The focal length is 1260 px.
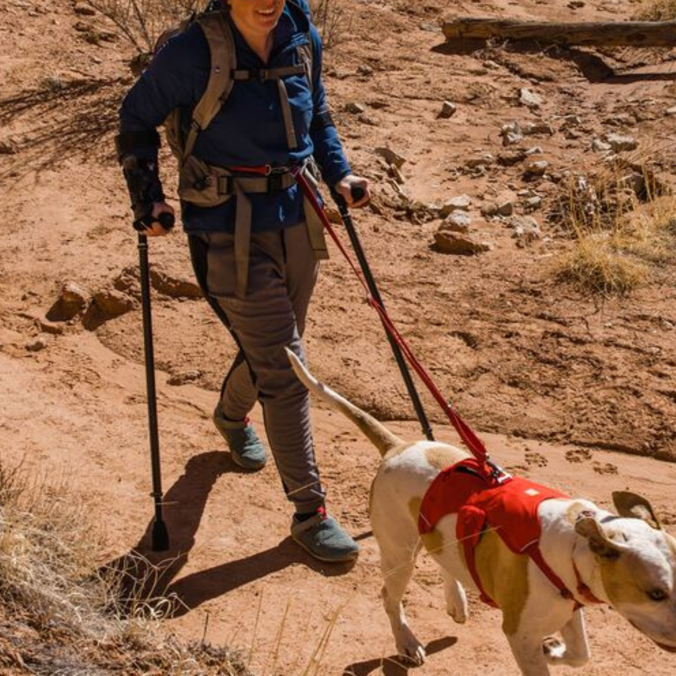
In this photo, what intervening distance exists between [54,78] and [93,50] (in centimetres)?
72

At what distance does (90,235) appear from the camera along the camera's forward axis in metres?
8.18

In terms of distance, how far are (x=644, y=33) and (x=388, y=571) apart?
320 inches

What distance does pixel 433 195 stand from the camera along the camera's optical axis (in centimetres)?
902

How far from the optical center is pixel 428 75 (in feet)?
35.8

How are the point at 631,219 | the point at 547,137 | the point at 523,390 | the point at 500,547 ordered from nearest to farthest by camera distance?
1. the point at 500,547
2. the point at 523,390
3. the point at 631,219
4. the point at 547,137

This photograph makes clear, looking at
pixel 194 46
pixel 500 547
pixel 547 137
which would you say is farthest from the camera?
pixel 547 137

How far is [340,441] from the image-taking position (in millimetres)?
6594

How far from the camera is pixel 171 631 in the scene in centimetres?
474

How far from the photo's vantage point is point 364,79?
10654 millimetres

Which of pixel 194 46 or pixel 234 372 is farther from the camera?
pixel 234 372

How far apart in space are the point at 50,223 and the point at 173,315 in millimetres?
1318

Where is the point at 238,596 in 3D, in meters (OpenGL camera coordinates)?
(-0.42, -1.09, -5.34)

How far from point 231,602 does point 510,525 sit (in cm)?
167

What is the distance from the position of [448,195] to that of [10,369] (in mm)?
3498

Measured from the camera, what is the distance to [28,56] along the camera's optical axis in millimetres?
10125

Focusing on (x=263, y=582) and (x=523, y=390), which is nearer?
(x=263, y=582)

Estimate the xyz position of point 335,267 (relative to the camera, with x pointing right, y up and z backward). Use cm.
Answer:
(-2, 45, -809)

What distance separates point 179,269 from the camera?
7.89 meters

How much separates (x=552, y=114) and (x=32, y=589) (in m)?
7.22

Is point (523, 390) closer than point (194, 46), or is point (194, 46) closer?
point (194, 46)

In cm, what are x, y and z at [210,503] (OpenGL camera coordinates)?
(-60, -79, -602)

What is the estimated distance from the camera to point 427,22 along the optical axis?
12231 mm
